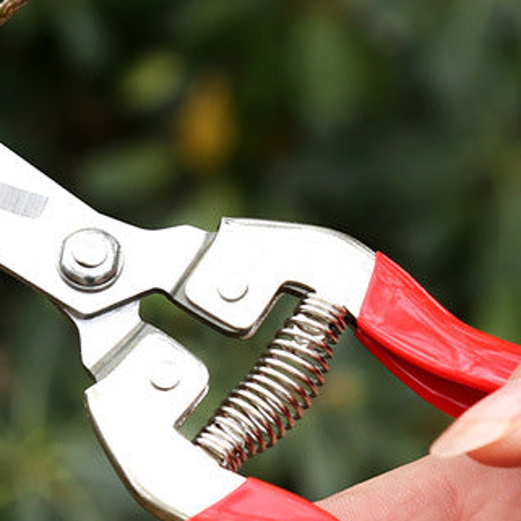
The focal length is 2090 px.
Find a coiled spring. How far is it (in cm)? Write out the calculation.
Location: (276, 385)
Endpoints: (218, 460), (336, 305)
Span in the image = sqrt((336 - 218)**2 + (460 - 305)**2) = 195 px
Actual span ~ 2.8 cm
Depth = focal length * actual span / span in the image = 2090 * 2.8 / 195 = 30.0 cm
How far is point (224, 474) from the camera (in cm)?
29.2
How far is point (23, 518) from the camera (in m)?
0.411
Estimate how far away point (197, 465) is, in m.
0.293
